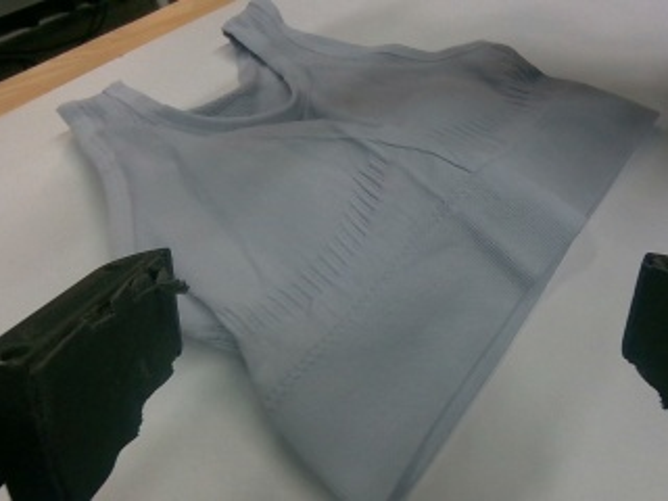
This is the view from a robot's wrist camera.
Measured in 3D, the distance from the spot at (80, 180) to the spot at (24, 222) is 4 cm.
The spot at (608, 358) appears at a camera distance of 19 cm.
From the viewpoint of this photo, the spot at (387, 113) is 28 cm away.
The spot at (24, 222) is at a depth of 28 cm.
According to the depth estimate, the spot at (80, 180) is 30 cm from the camera.
